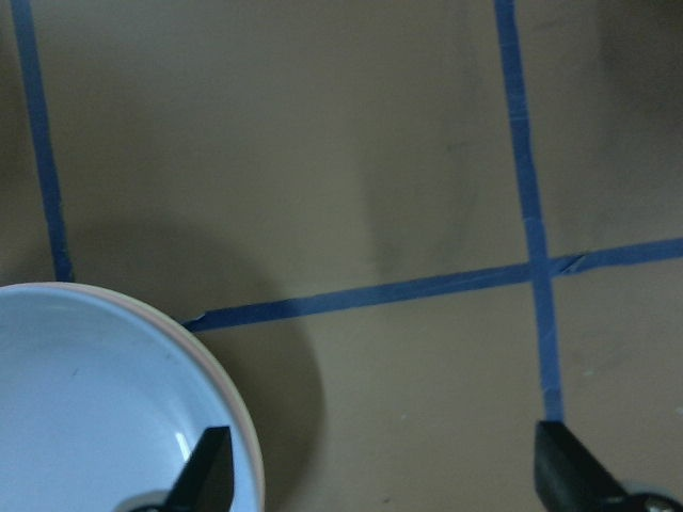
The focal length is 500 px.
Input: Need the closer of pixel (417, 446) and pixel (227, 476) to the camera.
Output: pixel (227, 476)
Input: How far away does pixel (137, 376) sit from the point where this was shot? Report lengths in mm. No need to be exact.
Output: 255 mm
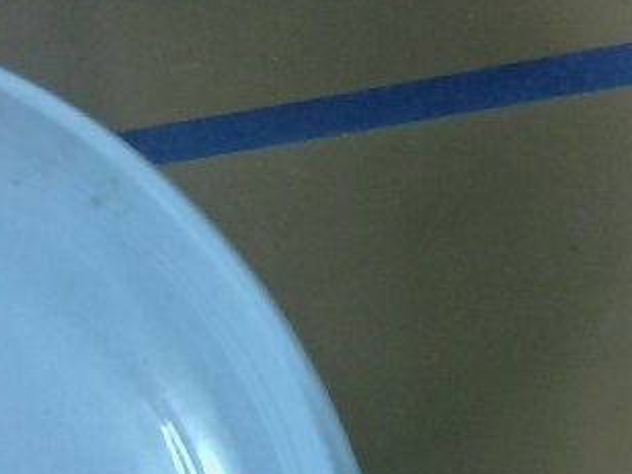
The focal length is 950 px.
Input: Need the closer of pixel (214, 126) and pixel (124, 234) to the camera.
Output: pixel (124, 234)
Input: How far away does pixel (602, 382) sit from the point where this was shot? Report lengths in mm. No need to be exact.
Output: 246 mm
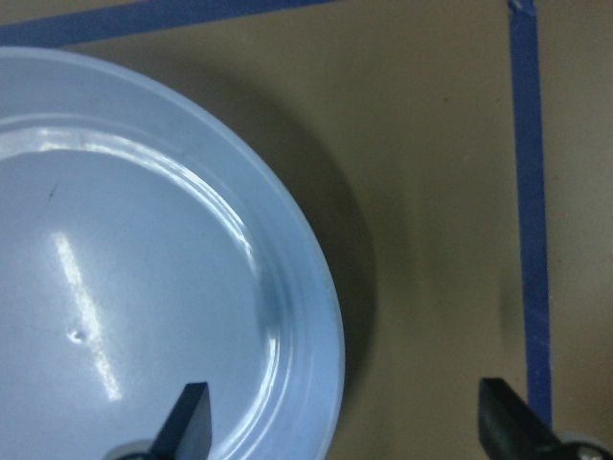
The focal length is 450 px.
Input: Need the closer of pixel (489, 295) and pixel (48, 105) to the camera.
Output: pixel (48, 105)
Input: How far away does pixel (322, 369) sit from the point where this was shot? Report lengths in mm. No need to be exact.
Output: 163 mm
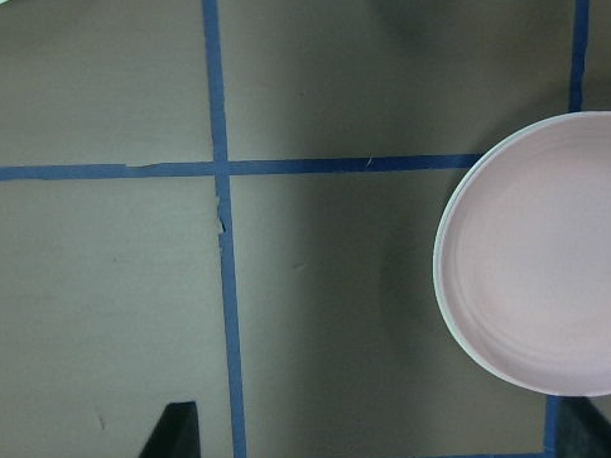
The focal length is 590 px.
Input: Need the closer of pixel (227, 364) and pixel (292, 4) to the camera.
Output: pixel (292, 4)
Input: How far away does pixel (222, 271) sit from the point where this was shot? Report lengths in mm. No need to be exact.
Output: 424 mm
